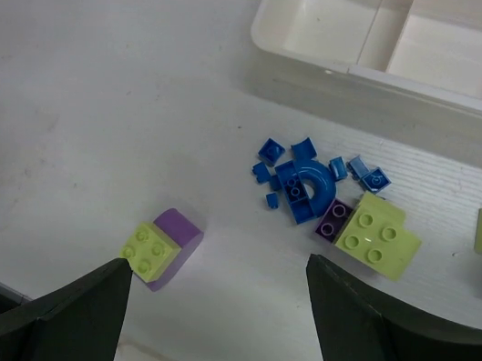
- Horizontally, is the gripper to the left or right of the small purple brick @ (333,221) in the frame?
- left
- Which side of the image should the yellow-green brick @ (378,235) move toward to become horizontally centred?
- left
